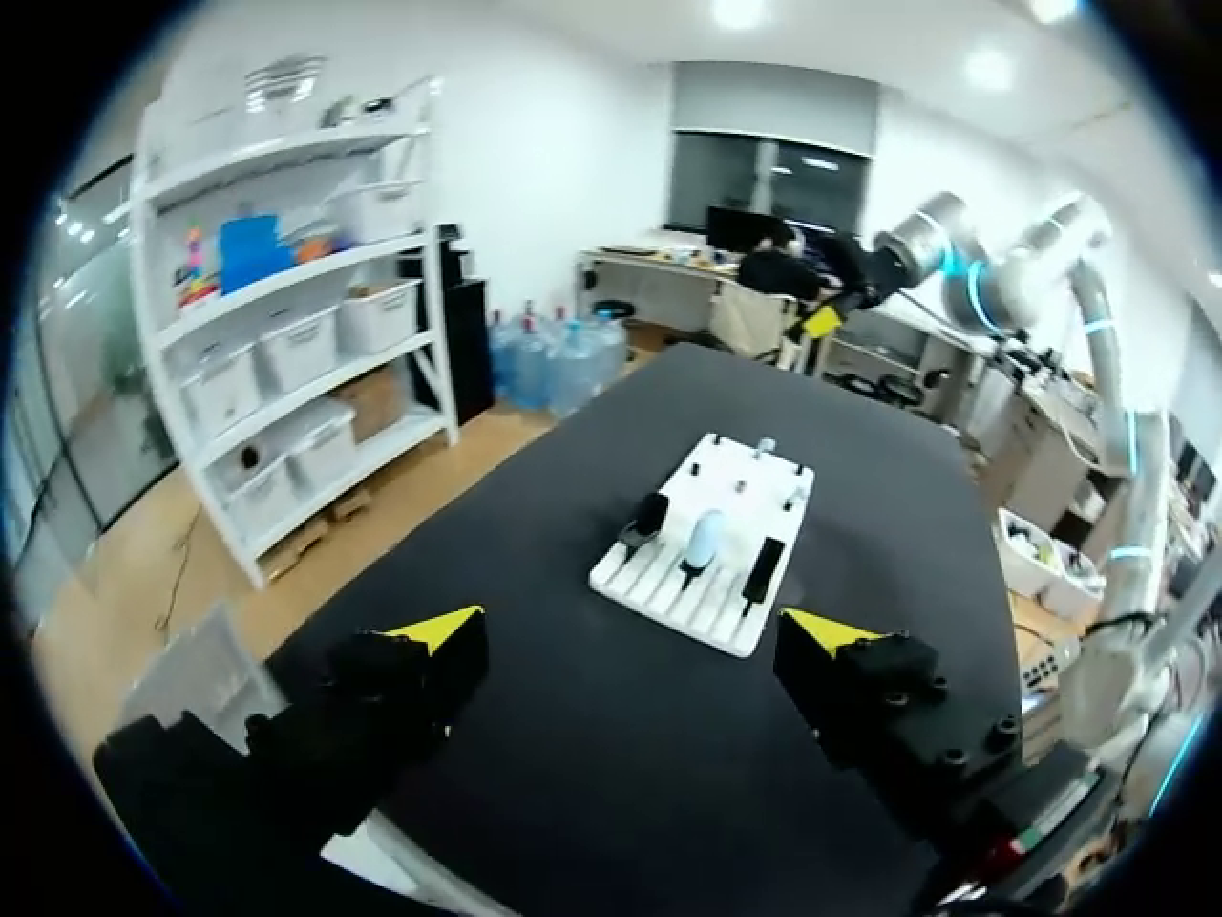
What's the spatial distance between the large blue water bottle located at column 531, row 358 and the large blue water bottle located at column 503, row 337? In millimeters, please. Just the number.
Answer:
222
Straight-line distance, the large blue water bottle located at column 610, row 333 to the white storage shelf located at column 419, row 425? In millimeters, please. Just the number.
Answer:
1031
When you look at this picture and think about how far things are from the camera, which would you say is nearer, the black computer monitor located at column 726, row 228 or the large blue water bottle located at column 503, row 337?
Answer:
large blue water bottle
